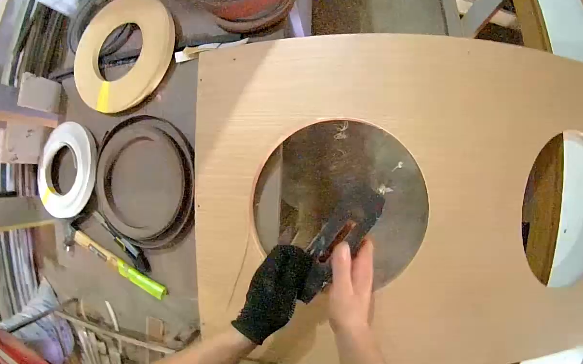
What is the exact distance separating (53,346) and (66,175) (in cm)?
145.7

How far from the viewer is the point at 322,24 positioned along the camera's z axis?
1.231 meters

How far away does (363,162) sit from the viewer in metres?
1.239

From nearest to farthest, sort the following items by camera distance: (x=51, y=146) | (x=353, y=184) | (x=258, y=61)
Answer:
(x=258, y=61)
(x=51, y=146)
(x=353, y=184)

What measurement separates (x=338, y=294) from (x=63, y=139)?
2.222 feet

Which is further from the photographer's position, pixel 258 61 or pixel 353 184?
pixel 353 184

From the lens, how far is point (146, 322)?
1399mm

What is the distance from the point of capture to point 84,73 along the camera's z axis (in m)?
0.533

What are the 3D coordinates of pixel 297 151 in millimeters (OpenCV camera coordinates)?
(27, -125, 1229)

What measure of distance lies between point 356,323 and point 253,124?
350 mm

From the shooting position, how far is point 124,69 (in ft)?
1.846

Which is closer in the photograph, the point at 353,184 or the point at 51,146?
the point at 51,146

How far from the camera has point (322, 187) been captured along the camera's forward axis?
1.236 m

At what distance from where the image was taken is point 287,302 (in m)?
0.371

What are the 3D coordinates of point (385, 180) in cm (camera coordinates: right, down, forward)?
(40.7, -1.0, 123.9)

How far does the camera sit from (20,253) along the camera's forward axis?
1.435 metres

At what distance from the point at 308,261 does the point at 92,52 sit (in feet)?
2.149

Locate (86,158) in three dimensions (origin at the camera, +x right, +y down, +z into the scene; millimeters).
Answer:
(-448, -56, 539)

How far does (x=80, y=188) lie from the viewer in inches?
21.26

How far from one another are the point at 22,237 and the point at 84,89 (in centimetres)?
179.8

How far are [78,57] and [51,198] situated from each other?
1.179ft

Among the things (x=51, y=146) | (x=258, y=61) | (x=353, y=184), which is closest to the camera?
(x=258, y=61)
